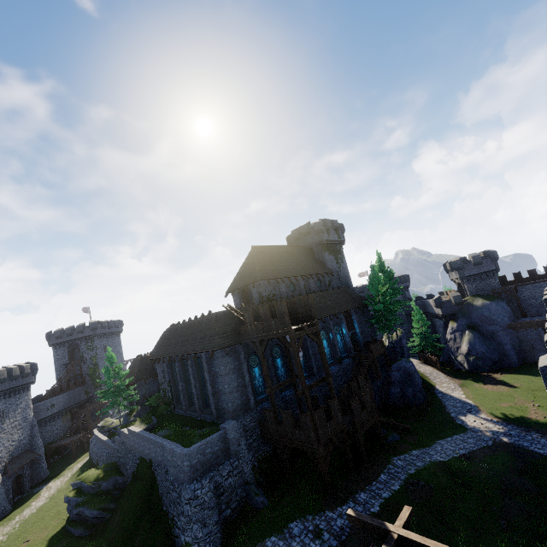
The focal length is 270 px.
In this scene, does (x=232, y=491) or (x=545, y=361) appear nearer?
(x=545, y=361)

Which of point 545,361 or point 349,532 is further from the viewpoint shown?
point 349,532

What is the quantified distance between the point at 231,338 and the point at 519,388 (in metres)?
35.7

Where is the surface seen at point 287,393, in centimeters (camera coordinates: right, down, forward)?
(138, 1172, 2670)

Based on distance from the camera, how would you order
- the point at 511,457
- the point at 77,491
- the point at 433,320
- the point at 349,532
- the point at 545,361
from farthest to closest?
the point at 433,320 → the point at 77,491 → the point at 511,457 → the point at 349,532 → the point at 545,361

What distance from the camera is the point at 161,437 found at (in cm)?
2294

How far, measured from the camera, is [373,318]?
39.1m

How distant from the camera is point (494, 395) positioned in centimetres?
3319

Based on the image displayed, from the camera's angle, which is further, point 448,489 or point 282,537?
point 448,489

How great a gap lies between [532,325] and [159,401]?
175 feet

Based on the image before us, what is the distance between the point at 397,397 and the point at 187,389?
25619 millimetres

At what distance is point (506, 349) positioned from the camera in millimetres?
40750

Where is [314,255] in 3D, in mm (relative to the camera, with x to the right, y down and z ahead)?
(6763, -2998, 44625)

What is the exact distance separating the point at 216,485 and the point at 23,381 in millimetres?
40324

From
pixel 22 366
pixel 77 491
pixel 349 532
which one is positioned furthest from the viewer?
pixel 22 366

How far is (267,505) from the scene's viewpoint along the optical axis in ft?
61.2

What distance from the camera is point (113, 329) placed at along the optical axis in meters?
67.8

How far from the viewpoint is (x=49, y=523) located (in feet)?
94.2

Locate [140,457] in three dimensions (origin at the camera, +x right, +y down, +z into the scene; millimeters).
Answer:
(-12399, 17183, 25516)

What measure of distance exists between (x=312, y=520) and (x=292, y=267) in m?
26.5

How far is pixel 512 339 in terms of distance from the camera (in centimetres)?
4094

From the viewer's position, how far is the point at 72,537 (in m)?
25.6

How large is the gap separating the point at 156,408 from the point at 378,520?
33529 mm
